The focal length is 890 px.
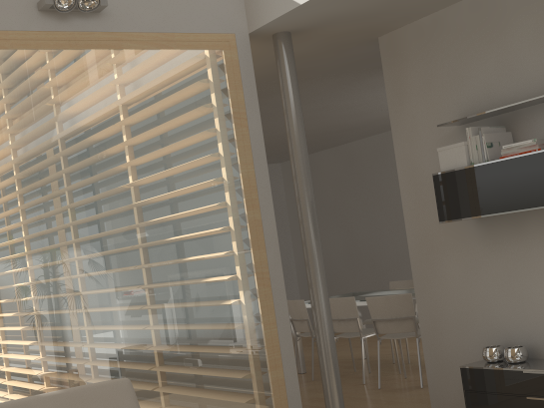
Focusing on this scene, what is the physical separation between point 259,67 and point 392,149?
5.55 m

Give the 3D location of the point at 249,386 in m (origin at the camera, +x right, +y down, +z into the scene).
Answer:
(-0.14, 1.11, 5.31)

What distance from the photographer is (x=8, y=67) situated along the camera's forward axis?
4.76 meters

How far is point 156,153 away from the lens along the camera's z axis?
5167 mm

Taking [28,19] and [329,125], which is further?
[329,125]

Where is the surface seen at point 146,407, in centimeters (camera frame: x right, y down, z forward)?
(-71, 115, 493)

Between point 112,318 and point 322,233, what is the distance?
28.5 ft

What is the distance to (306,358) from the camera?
1047 centimetres

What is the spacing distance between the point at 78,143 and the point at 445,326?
8.94 ft

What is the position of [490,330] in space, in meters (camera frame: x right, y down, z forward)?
(1.39, 0.81, 5.60)

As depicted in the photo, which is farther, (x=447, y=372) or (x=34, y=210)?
(x=447, y=372)

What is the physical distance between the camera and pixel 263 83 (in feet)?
24.0

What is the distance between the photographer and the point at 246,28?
5.61 meters

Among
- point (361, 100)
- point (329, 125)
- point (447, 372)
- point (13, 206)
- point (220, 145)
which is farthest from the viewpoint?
point (329, 125)

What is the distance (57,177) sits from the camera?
4.83 m

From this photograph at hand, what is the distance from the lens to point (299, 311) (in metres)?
8.80

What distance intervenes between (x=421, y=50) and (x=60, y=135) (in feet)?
8.10

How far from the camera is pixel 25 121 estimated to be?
477cm

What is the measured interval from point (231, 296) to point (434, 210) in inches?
61.3

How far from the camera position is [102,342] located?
15.9 ft

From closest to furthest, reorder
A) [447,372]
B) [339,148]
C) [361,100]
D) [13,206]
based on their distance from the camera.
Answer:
[13,206] < [447,372] < [361,100] < [339,148]

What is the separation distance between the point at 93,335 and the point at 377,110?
5733mm

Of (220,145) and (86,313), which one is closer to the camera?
(86,313)
